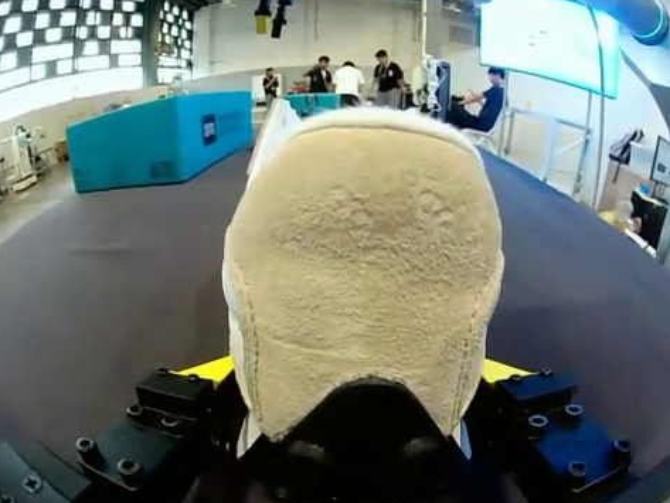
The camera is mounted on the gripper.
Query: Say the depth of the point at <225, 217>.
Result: 30.2 cm from the camera.
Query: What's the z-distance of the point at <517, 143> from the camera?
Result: 350.7 cm.
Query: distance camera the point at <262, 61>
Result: Maybe 523.6 cm.
